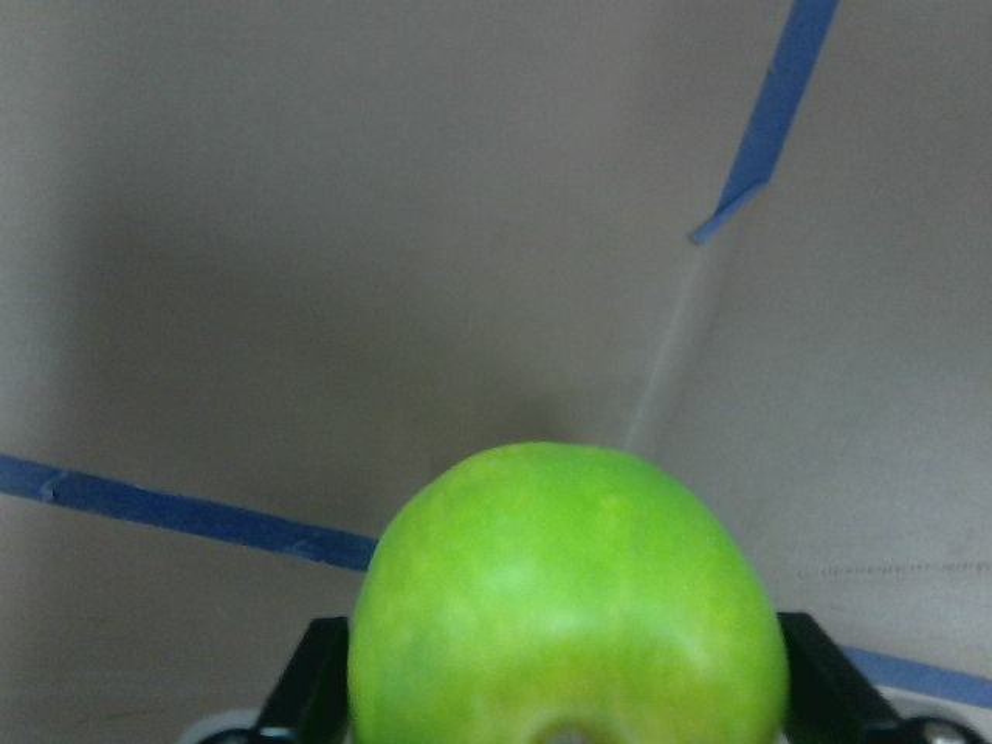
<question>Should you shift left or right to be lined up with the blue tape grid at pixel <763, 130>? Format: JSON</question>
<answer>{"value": "right"}</answer>
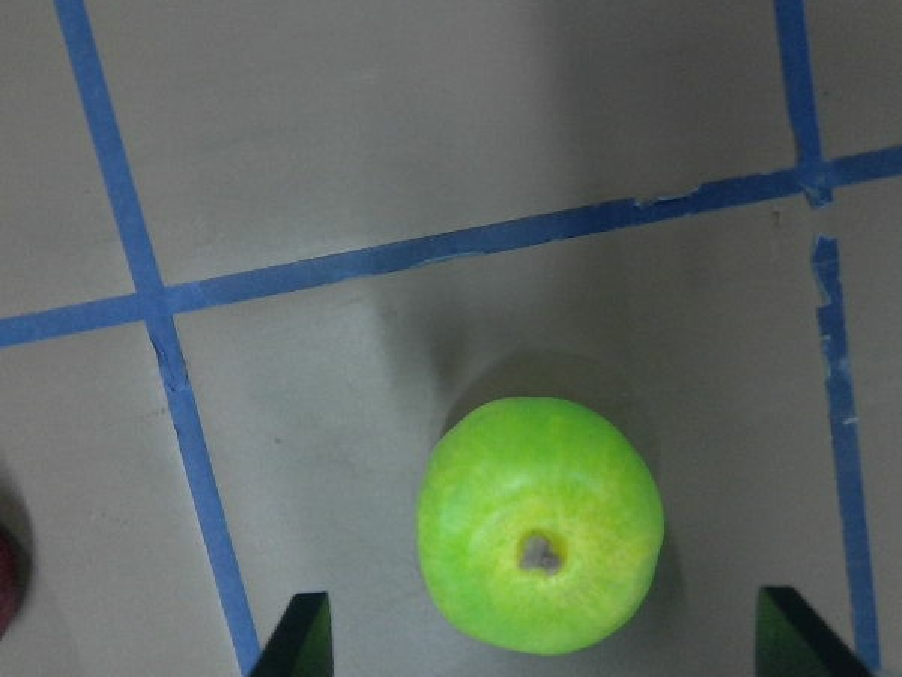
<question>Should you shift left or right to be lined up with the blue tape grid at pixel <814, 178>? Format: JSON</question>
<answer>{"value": "right"}</answer>
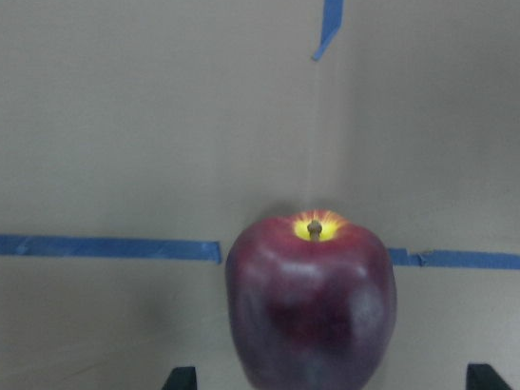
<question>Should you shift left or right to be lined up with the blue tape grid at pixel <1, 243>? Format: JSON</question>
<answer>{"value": "left"}</answer>
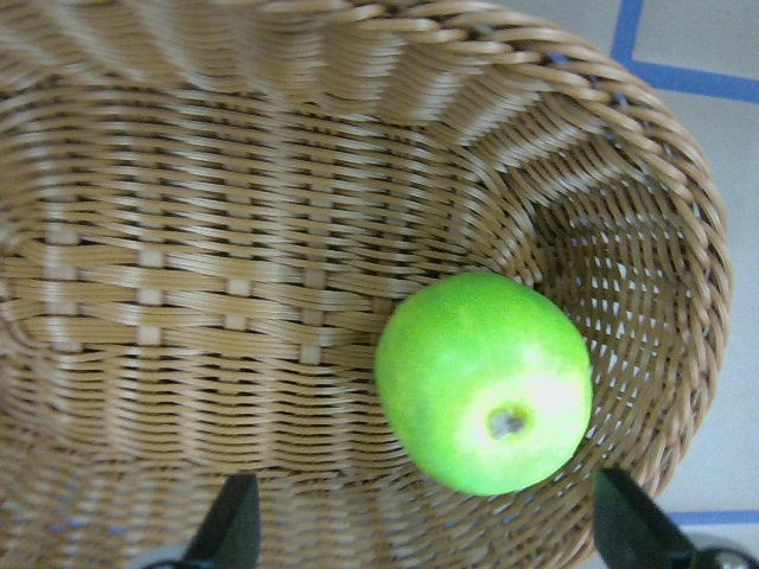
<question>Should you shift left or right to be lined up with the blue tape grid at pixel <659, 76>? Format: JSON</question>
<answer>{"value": "right"}</answer>
